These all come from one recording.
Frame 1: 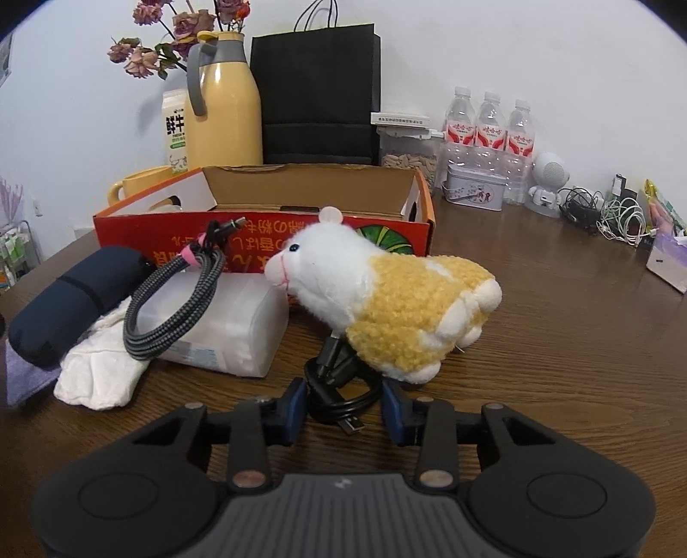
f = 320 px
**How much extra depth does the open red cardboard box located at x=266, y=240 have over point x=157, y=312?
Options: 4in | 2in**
2in

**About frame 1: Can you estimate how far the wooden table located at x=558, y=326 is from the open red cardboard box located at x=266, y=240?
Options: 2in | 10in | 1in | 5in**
10in

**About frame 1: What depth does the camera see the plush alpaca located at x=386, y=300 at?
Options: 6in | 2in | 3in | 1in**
6in

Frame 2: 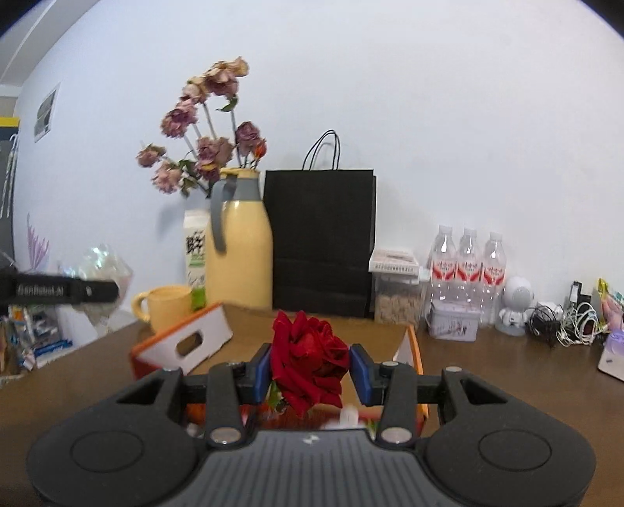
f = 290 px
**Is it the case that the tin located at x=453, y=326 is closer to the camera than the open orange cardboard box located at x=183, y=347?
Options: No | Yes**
No

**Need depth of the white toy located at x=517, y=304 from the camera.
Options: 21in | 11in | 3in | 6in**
21in

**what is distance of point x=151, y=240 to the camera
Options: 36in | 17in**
36in

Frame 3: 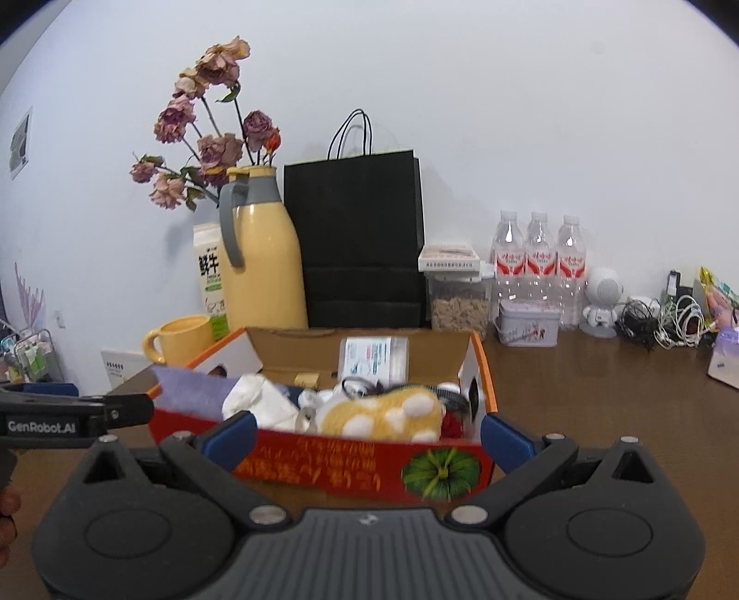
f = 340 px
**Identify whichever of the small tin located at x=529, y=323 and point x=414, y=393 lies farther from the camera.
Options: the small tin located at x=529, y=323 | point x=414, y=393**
the small tin located at x=529, y=323

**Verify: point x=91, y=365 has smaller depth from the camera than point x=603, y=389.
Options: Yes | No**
No

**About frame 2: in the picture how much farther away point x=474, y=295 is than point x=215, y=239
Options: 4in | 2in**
4in

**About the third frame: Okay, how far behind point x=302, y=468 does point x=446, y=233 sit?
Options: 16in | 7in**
16in

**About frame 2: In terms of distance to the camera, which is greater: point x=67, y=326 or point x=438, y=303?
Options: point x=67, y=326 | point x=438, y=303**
point x=67, y=326

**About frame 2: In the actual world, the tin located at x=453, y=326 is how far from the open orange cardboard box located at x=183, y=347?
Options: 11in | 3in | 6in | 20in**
20in

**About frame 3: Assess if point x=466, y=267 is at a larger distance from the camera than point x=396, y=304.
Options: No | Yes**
No

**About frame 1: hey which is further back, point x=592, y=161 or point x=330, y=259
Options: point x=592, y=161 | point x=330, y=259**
point x=592, y=161

